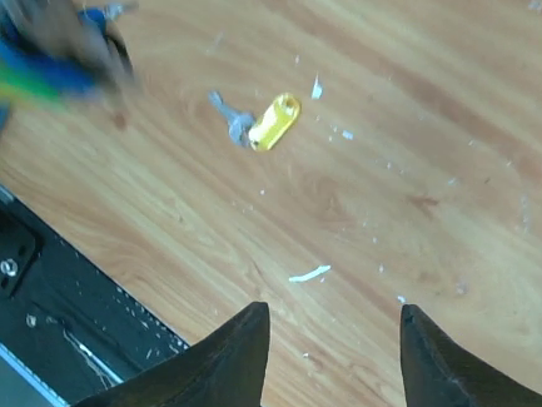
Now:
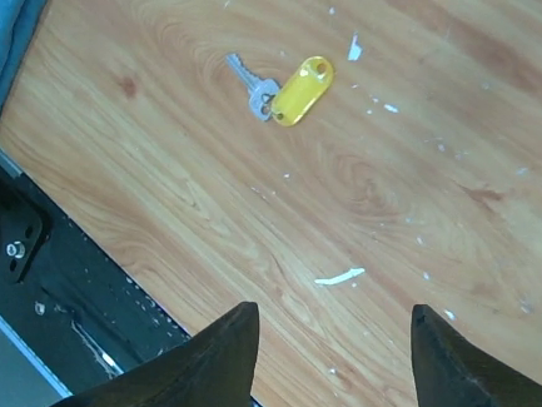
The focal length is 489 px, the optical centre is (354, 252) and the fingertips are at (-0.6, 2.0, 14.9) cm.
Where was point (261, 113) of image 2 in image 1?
[239, 141]
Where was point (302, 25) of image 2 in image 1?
[272, 70]
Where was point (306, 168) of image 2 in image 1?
[278, 185]
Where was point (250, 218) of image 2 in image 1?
[231, 229]
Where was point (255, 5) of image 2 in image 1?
[232, 53]
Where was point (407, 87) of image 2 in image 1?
[359, 118]
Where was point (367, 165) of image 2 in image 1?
[329, 181]
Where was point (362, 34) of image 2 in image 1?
[322, 77]
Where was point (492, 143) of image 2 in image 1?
[428, 161]
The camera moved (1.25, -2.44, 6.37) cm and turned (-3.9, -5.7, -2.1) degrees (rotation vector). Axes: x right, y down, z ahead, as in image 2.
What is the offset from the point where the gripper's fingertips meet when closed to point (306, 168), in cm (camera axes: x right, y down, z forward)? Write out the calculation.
In image 1: (278, 185)
Lens distortion: small
With the camera's turn undone = (278, 185) rotated by (3.9, 5.7, 2.1) degrees = (330, 150)
Disparity in x = 330 − 306 = 24 px
Pixels from centre = 330 − 354 = -24 px
Depth = (focal length × move right − pixels from centre × move ahead) / disparity = (489 × 1.25 − (-24) × 6.37) / 24 = (611.25 − (-152.88)) / 24 = 764.13 / 24 = 31.8 cm
Right of the camera = (x − centre x) × depth / focal length = (306 − 354) × 31.8 / 489 = -3.1 cm
Down from the camera = (y − centre y) × depth / focal length = (168 − 252) × 31.8 / 489 = -5.5 cm
Offset = (right, down, depth) − fingertips = (-3.1, -5.5, 31.8) − (-0.6, 2.0, 14.9) = (-2.5, -7.5, 16.9) cm
Between the fingers? no
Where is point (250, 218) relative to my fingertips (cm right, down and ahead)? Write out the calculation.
In image 1: (231, 229)
Lens distortion: small
With the camera's turn undone = (231, 229) rotated by (3.9, 5.7, 2.1) degrees = (283, 193)
Disparity in x = 283 − 250 = 33 px
Pixels from centre = 283 − 354 = -71 px
Depth = (focal length × move right − pixels from centre × move ahead) / disparity = (489 × 1.25 − (-71) × 6.37) / 33 = (611.25 − (-452.27)) / 33 = 1063.52 / 33 = 32.2 cm
Right of the camera = (x − centre x) × depth / focal length = (250 − 354) × 32.2 / 489 = -6.8 cm
Down from the camera = (y − centre y) × depth / focal length = (218 − 252) × 32.2 / 489 = -2.2 cm
Offset = (right, down, depth) − fingertips = (-6.8, -2.2, 32.2) − (-0.6, 2.0, 14.9) = (-6.2, -4.2, 17.3) cm
Between the fingers? no
